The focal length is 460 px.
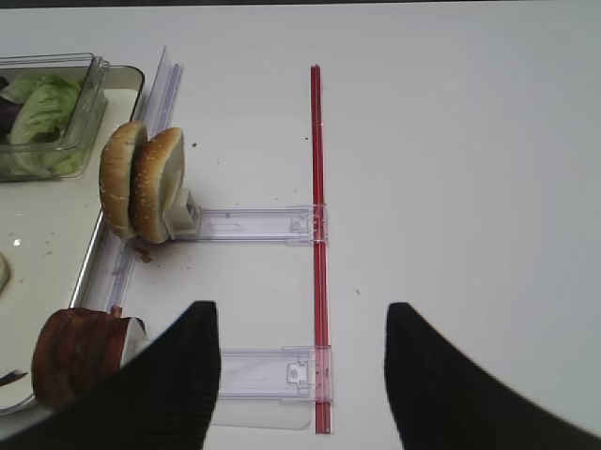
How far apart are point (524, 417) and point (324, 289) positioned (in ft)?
0.996

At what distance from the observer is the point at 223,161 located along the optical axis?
0.456 m

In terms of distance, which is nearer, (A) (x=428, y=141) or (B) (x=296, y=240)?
(B) (x=296, y=240)

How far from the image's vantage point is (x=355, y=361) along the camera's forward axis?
336 millimetres

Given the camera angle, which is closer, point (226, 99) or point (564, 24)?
point (226, 99)

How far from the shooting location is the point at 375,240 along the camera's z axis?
39.7cm

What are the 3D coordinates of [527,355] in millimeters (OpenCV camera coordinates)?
(163, 105, 335)

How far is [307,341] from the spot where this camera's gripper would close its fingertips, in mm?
235

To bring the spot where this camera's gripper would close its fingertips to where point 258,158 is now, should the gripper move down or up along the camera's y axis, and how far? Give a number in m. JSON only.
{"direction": "up", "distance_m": 0.085}

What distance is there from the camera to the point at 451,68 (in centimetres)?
53.2

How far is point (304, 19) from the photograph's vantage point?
0.603 meters

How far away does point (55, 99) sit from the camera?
1.511ft

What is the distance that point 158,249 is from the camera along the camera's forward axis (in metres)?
0.396

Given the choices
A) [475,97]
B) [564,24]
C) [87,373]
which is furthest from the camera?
[564,24]

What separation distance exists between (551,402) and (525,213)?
16.2 cm

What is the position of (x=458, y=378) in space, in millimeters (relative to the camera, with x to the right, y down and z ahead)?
(27, 30, 81)

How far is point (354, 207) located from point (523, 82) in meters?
0.261

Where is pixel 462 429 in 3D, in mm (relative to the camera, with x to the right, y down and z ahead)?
(24, 32, 68)

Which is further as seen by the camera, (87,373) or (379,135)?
(379,135)

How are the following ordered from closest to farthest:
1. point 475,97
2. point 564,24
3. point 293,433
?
point 293,433
point 475,97
point 564,24

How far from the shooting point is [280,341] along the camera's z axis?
1.133 feet

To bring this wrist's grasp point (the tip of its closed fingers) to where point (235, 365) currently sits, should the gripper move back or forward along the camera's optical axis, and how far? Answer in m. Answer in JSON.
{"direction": "forward", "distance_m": 0.216}

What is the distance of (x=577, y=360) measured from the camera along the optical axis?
333 millimetres

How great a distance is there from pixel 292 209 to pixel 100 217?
0.547 feet

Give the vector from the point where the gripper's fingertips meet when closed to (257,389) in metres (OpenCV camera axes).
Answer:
(-0.032, 0.093, 0.206)

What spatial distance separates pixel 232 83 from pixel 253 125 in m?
0.074

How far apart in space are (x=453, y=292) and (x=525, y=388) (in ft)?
0.269
